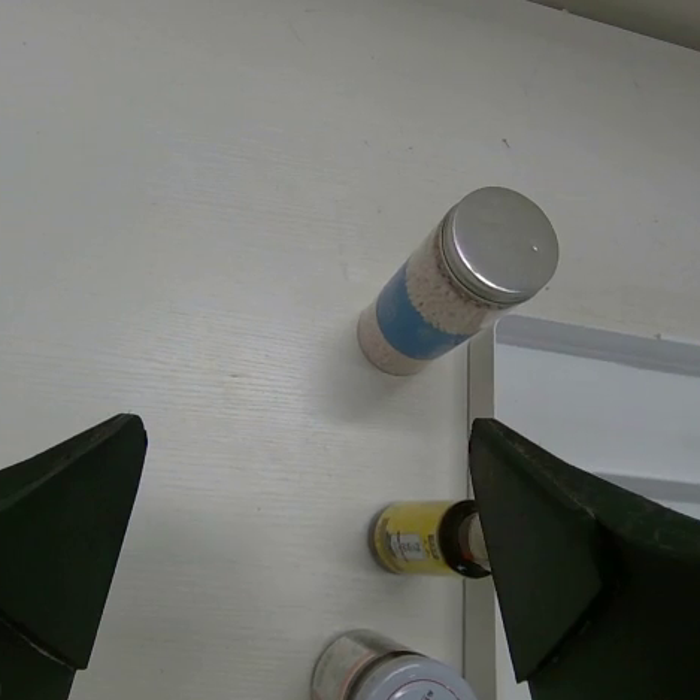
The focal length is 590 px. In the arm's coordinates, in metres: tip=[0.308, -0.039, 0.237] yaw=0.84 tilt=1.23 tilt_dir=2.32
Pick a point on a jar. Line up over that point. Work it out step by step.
Jar: at (487, 260)
Going straight down, the gripper lands at: (219, 508)
Gap right in the image: about 0.103 m
Gap up in the image: about 0.105 m
Image right, in the arm's axes = (cos(yaw), sin(yaw)) = (cos(0.84), sin(0.84)) = (0.667, 0.745)
Image up, in the arm's axes = (-sin(yaw), cos(yaw)) = (-0.745, 0.667)
Move = gap right * image right + gap up * image up = 0.103 * (0.667, 0.745) + 0.105 * (-0.745, 0.667) = (-0.010, 0.147) m
Goal = tip + move = (0.308, -0.039) + (-0.010, 0.147) = (0.298, 0.108) m
Length of the move = sqrt((-0.010)^2 + 0.147^2) = 0.147 m
Lined up before moving (within 0.02 m)? 0.147 >= 0.02, so no
